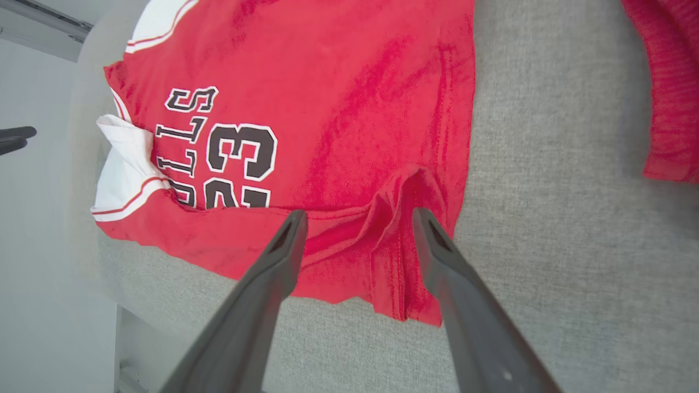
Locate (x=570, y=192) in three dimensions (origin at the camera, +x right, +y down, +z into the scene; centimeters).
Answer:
(10.9, -0.1, 12.9)

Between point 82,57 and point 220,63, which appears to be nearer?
point 220,63

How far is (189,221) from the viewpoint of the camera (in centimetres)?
23.3

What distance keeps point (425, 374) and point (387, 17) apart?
0.739 ft

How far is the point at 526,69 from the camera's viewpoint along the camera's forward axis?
139mm

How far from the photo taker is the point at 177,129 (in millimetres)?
266

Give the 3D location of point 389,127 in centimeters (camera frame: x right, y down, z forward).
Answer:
(2.5, -4.1, 16.7)

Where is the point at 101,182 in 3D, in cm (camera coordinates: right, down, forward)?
(-30.8, -1.6, 32.6)

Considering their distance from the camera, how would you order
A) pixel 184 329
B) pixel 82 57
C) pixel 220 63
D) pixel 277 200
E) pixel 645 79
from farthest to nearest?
1. pixel 82 57
2. pixel 184 329
3. pixel 220 63
4. pixel 277 200
5. pixel 645 79

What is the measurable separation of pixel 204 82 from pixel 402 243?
238 millimetres

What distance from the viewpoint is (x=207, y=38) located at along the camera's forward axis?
0.238 meters

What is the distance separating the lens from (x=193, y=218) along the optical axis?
231 millimetres

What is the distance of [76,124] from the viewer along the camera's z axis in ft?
1.510

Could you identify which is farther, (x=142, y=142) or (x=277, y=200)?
(x=142, y=142)

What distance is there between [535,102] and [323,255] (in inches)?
5.68

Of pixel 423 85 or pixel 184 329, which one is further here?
pixel 184 329

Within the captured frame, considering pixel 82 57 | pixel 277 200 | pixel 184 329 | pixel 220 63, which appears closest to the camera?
pixel 277 200

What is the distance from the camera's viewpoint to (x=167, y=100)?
273 millimetres

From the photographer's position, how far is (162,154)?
0.900 feet

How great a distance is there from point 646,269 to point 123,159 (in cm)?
43.4

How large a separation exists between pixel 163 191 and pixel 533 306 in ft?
1.003

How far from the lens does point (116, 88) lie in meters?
0.315

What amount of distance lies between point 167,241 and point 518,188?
289 mm
